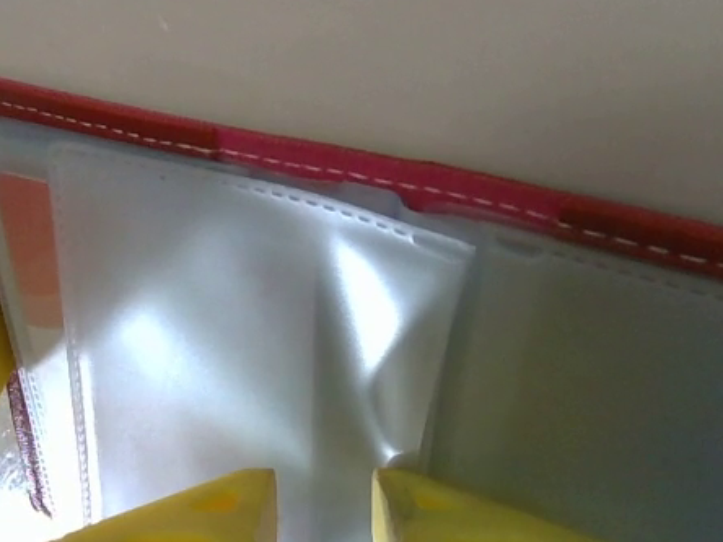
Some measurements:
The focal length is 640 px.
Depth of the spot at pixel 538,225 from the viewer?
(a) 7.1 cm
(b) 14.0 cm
(a) 7.1 cm
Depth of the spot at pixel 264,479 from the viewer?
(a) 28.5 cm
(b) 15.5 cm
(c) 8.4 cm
(c) 8.4 cm
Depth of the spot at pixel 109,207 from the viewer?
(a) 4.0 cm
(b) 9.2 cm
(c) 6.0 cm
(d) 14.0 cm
(b) 9.2 cm
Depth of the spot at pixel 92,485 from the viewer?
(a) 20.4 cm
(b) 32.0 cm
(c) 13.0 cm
(c) 13.0 cm
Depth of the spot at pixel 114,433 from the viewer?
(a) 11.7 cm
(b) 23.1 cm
(a) 11.7 cm
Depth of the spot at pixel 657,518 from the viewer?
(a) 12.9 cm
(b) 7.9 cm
(b) 7.9 cm
